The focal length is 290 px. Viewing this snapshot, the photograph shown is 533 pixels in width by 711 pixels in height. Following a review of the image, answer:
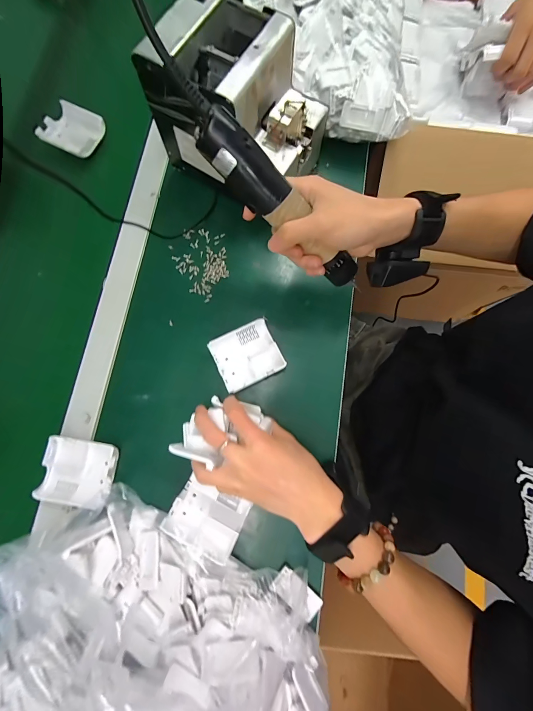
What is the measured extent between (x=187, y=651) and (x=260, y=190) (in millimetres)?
445

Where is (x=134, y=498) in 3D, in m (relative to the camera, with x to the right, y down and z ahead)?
(-0.143, 0.156, 0.321)

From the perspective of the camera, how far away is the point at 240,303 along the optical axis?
1.299 feet

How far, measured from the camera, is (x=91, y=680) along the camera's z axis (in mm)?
289

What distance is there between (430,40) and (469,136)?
0.896 ft

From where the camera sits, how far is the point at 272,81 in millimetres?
329

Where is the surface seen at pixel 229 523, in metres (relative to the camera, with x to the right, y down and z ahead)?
(-0.041, 0.186, 0.327)

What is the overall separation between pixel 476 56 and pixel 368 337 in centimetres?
49.4

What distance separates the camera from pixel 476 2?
55.1cm

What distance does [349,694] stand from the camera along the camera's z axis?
3.004ft

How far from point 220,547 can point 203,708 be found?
4.72 inches

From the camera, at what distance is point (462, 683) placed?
242mm

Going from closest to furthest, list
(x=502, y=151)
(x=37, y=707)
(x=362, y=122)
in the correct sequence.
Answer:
1. (x=37, y=707)
2. (x=362, y=122)
3. (x=502, y=151)

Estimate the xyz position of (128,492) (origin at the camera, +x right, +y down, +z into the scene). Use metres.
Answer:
(-0.152, 0.150, 0.323)

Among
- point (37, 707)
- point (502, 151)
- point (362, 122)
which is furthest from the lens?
point (502, 151)

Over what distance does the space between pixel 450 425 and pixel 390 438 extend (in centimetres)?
12.1

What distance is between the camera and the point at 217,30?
0.339m

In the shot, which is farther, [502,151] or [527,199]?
[502,151]

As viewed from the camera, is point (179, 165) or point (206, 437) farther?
point (179, 165)

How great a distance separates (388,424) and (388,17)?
56.8cm

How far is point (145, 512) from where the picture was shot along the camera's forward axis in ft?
1.037

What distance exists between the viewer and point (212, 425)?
0.304 metres
